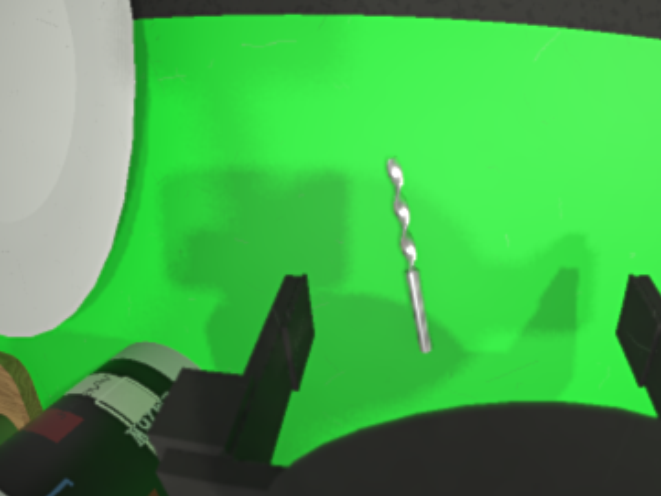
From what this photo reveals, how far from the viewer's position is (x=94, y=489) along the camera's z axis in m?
0.14

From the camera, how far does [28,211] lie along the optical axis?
0.20 m

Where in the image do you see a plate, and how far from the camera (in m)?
(4, 81), 0.190 m

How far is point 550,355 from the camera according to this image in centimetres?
15.9

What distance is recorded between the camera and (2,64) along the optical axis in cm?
18.8

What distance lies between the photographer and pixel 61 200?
0.631 ft

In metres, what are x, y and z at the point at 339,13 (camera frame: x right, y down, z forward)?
(0.001, -0.069, 0.146)

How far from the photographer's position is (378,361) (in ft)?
0.58

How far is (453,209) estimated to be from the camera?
0.15 meters

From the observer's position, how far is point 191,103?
0.17 meters
